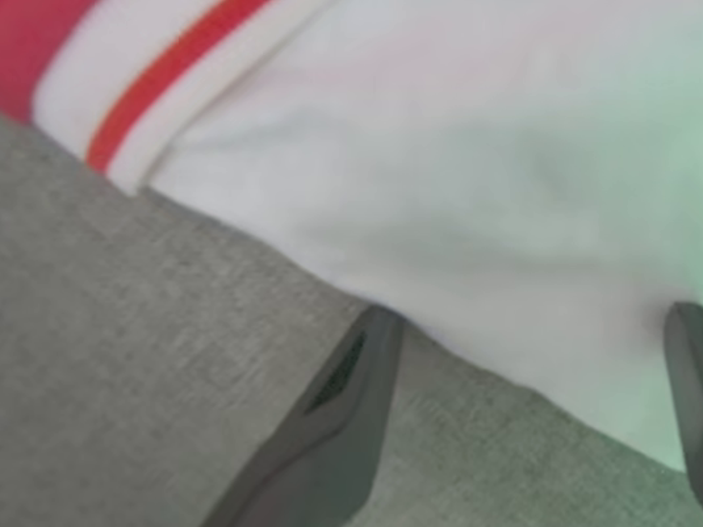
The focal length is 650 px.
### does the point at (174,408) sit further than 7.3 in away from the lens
No.

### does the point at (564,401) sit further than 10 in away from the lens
No.

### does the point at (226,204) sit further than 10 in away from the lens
No.

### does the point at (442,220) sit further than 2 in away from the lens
Yes.

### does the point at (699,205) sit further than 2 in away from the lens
Yes.

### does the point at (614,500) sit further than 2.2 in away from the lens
Yes.

